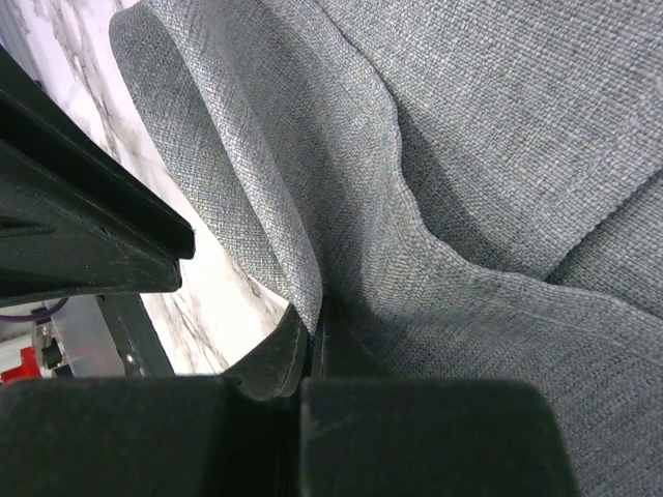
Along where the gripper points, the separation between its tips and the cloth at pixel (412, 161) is 0.010 meters.
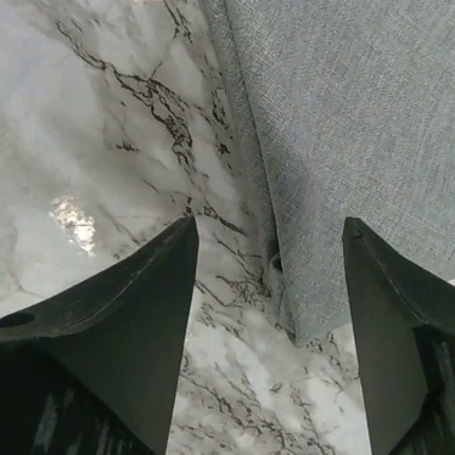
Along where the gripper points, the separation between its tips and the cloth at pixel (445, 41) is 0.083 meters.
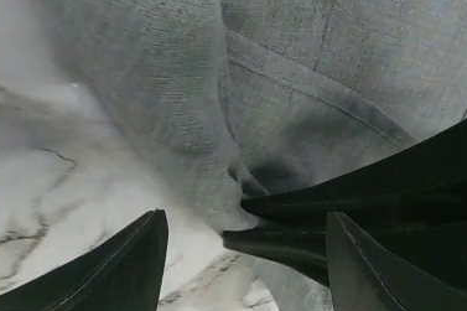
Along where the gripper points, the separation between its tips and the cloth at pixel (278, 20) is 0.083 meters.
